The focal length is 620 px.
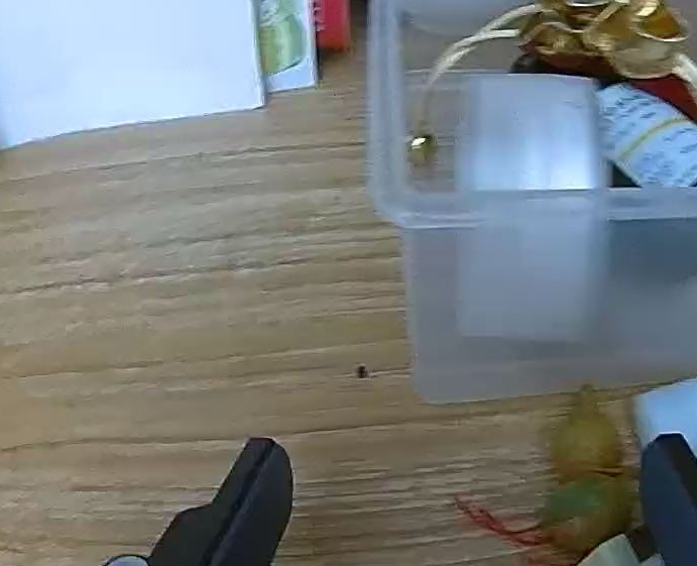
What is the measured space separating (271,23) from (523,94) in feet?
0.438

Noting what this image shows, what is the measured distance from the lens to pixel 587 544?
120 mm

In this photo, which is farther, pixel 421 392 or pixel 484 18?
pixel 484 18

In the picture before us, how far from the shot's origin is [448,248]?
4.09 inches

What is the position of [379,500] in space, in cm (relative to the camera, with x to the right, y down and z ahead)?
(0.6, 5.1, 14.0)

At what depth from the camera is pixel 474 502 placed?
0.137m

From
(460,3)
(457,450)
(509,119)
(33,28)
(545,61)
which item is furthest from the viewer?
(460,3)

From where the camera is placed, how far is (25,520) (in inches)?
5.56

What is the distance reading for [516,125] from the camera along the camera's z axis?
12.0cm

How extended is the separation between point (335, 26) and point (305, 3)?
0.063 feet

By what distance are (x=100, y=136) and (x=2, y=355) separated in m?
0.104

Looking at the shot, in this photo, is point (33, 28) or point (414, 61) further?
point (414, 61)

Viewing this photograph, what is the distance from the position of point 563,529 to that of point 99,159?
207 millimetres

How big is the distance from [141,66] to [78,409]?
0.434ft

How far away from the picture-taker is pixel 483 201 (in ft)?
0.313

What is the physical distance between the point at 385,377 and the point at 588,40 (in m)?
0.106

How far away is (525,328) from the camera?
0.126 metres

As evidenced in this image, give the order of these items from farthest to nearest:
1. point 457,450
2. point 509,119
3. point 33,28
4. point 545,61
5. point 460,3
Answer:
point 460,3 → point 33,28 → point 545,61 → point 457,450 → point 509,119

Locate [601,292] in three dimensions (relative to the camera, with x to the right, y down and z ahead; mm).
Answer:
(49, 2, 115)

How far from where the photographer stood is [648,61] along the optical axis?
0.147 m

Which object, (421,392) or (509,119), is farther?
(421,392)

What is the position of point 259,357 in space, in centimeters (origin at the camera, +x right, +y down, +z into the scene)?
(-2.4, 2.0, 16.8)

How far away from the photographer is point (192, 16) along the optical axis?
0.210m
